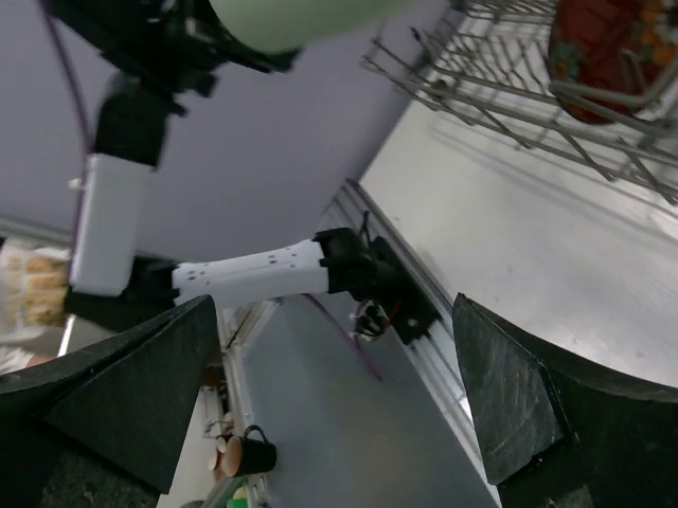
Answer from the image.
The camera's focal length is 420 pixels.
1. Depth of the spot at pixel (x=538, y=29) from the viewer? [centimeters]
Roughly 56.0 cm from the viewpoint.
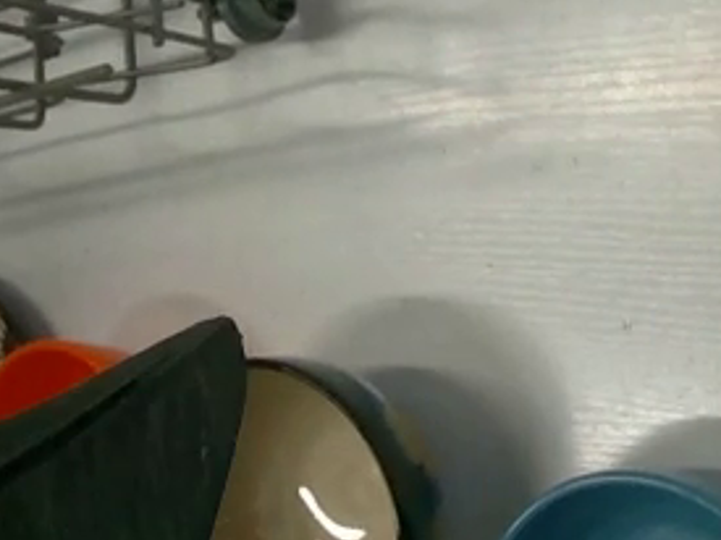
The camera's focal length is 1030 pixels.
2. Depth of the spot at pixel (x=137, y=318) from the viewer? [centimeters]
Roughly 51.7 cm from the viewpoint.
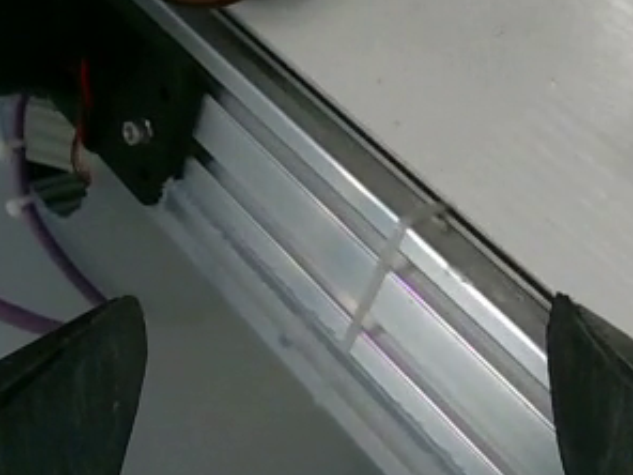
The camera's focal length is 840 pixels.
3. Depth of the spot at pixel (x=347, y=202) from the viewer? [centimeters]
Roughly 28.7 cm from the viewpoint.
